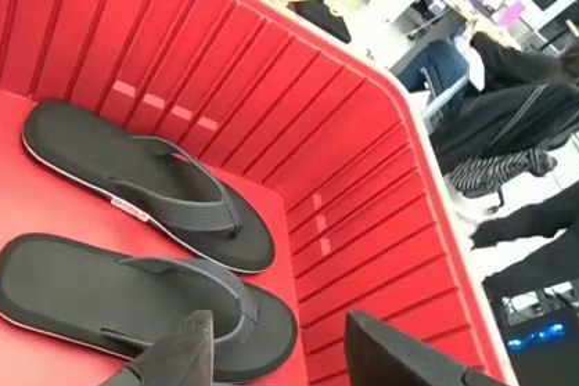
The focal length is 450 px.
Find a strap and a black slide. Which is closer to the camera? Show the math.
Strap: at (157, 264), depth: about 41.0 cm
Black slide: at (139, 170), depth: about 46.2 cm
Comparison: 41.0 < 46.2
Closer to the camera: strap
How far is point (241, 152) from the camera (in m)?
0.536
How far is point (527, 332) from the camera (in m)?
2.188
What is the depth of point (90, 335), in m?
0.358
